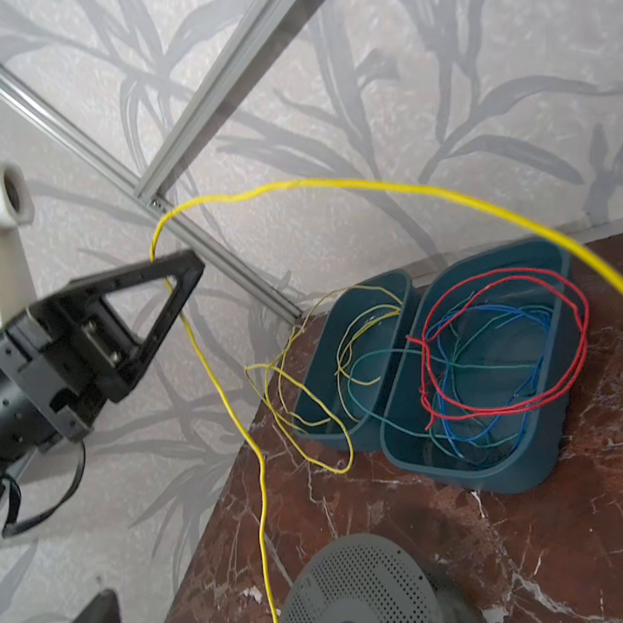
Q1. Between saying the blue bin at (529, 472) is on the photo's right and saying it is on the photo's left, which is the mistake, the first or the second?
A1. The second

Q2. If the grey perforated spool at (361, 588) slid straight toward the gripper, which way would it move across this image, left or right?
A2. Left

Q3. If this picture were projected onto a screen, which side would the blue bin at (529, 472) be on for the audience in front: right or left?
A3. Right

